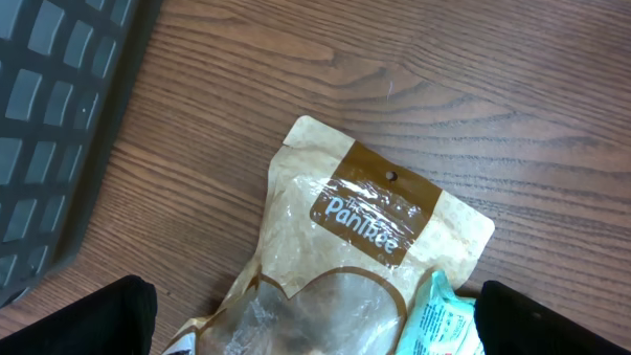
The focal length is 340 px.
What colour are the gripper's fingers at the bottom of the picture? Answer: Black
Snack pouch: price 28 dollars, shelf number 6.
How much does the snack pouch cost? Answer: The snack pouch costs 28 dollars.
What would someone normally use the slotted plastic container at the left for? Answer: Holding or carrying things
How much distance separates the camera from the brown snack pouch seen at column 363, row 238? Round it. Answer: Roughly 22 centimetres
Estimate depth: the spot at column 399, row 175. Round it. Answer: Roughly 23 centimetres
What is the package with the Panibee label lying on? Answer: A wooden surface
